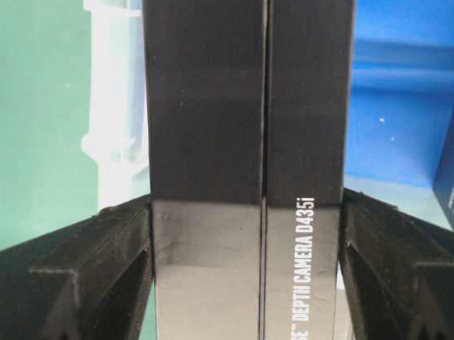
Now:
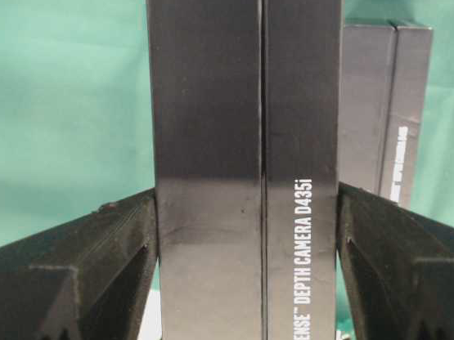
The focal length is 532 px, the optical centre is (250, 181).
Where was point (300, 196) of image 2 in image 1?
moved
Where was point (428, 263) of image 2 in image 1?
on the gripper
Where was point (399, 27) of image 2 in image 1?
hidden
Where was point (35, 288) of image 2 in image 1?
on the gripper
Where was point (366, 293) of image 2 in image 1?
on the gripper
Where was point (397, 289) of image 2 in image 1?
on the gripper
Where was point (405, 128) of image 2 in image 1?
out of view
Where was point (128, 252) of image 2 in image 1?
on the gripper
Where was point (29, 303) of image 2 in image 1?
on the gripper
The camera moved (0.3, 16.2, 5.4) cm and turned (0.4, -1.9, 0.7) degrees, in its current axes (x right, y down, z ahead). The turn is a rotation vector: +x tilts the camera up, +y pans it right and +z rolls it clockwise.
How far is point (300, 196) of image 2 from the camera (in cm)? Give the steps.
Same point in image 1: it moved, so can't triangulate
Depth by eye ~ 13.0 cm
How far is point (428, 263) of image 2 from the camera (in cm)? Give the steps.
Same point in image 1: it moves with the camera, so can't triangulate
Depth by eye ~ 9.4 cm
